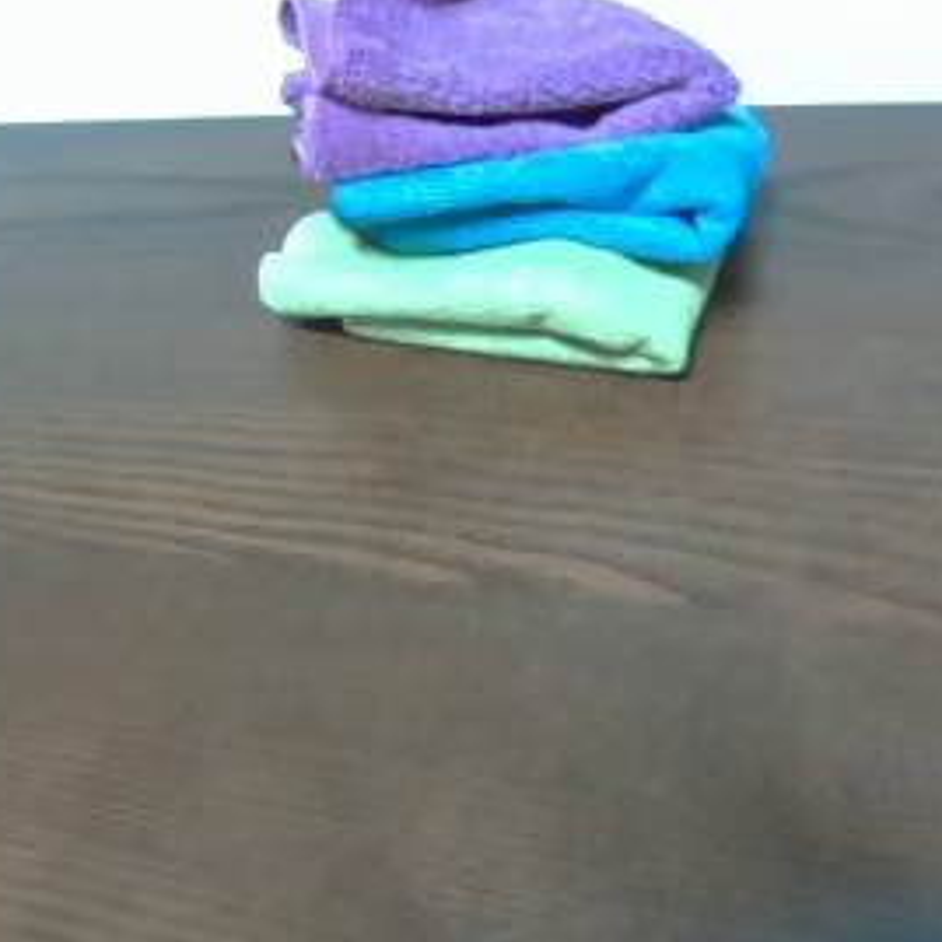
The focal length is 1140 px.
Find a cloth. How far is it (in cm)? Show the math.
Position in the image: (544, 302)
Endpoints: (260, 263), (694, 320)
Size in pixels = √((694 - 260)² + (320 - 263)²) = 438 px
Actual size ≈ 16.1 cm
Distance from the camera = focal length · actual size / size in pixels = 1140 · 16.1 / 438 = 41.9 cm
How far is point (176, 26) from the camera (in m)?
0.631
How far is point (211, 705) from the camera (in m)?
0.310
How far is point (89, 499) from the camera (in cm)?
38.5
